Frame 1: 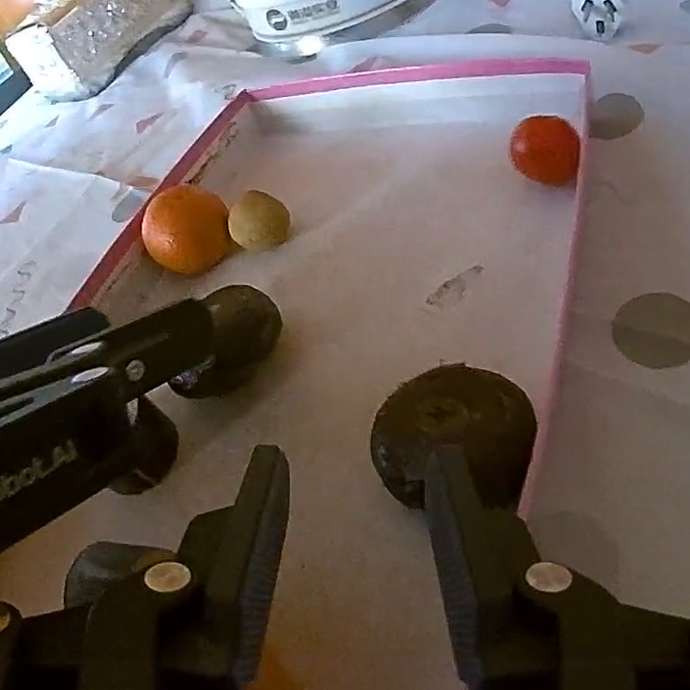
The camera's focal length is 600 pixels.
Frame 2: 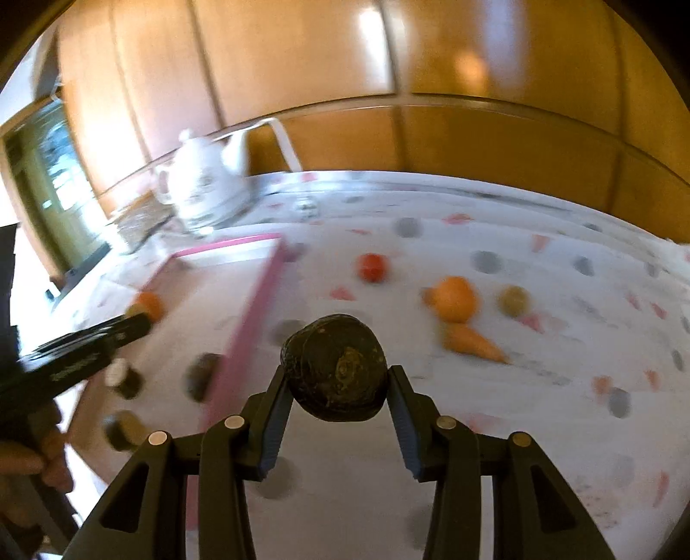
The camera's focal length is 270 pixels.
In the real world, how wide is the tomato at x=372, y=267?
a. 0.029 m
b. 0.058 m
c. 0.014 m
a. 0.029 m
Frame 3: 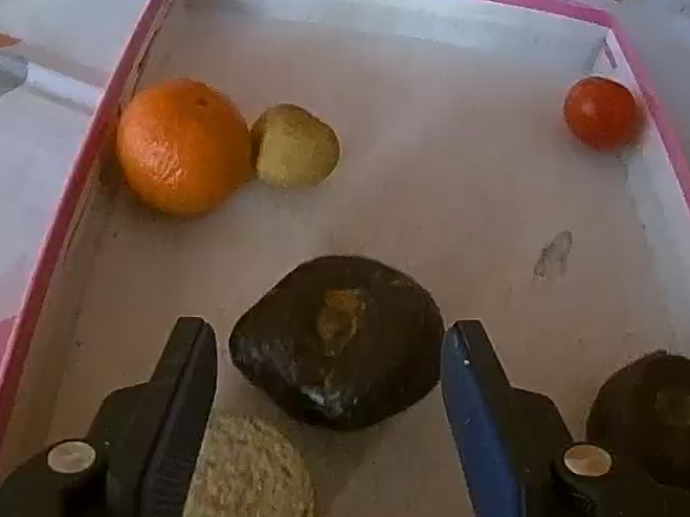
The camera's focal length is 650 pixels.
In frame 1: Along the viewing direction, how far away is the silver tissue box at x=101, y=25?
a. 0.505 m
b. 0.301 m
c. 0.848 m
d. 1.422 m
a. 0.505 m
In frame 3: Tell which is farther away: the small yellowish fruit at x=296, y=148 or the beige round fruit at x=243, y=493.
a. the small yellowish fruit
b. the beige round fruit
a. the small yellowish fruit
